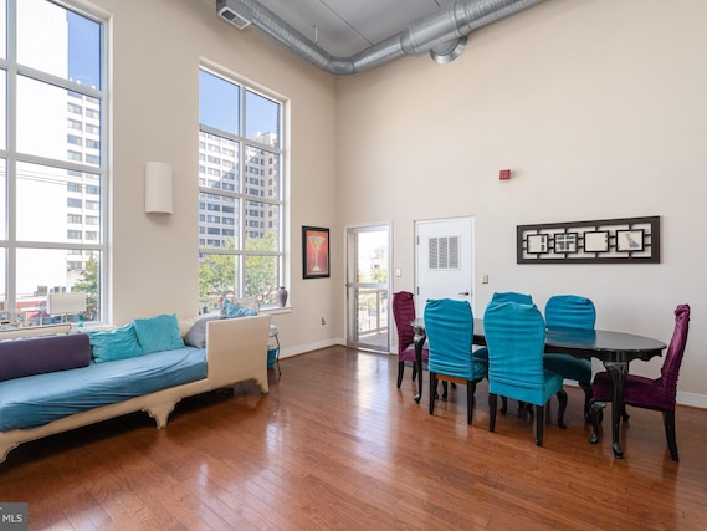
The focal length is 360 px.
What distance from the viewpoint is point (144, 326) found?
367 centimetres

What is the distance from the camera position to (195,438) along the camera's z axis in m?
2.90

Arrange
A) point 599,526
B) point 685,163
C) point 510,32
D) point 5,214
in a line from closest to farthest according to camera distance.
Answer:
point 599,526
point 5,214
point 685,163
point 510,32

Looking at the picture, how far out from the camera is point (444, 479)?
2.37 metres

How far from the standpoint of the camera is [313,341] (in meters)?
6.04

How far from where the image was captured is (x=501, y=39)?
15.7 feet

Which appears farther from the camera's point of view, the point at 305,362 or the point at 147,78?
the point at 305,362

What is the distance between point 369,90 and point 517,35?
2294 mm

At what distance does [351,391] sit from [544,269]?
2.75 m

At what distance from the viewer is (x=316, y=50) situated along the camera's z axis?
5.35 metres

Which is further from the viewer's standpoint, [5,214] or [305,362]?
[305,362]

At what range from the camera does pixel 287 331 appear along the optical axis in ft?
18.3

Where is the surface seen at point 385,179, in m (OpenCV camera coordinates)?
(0.51, -1.39, 5.89)

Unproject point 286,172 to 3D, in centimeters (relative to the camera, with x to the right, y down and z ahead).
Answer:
(-108, -148, 571)

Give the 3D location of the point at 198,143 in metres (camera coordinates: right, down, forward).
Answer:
(-1.96, -1.53, 4.47)

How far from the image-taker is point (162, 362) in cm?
322

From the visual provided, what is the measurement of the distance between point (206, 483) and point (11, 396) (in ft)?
4.91

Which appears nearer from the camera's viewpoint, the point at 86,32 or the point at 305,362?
the point at 86,32

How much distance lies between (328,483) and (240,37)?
5381 mm

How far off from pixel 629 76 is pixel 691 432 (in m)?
3.55

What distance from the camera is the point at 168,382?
10.2 feet

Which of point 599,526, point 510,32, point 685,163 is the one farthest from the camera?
point 510,32

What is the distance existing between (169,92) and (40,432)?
362cm
